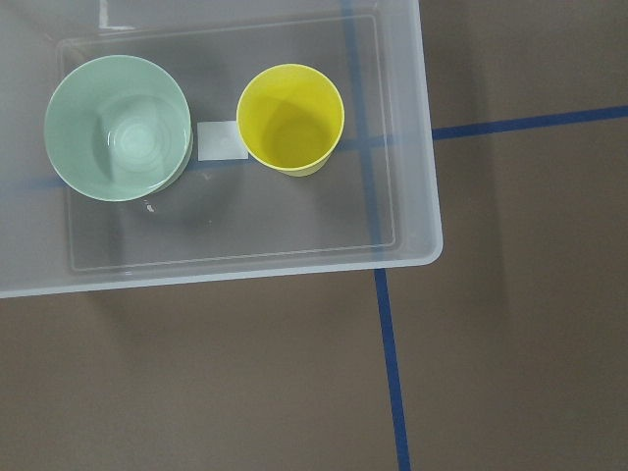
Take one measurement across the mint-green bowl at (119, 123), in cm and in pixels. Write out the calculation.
Actual size ≈ 11.8 cm
Edges: (118, 55), (118, 200)
Size in pixels = 200 - 55 = 145 px
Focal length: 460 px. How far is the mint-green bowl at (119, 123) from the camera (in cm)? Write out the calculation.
Depth = focal length · actual size / size in pixels = 460 · 11.8 / 145 = 37.4 cm
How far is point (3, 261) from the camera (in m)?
0.343
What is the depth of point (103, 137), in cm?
41.3
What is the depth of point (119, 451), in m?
0.400
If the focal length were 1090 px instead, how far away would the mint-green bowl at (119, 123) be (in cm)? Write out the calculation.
Depth = focal length · actual size / size in pixels = 1090 · 11.8 / 145 = 88.7 cm
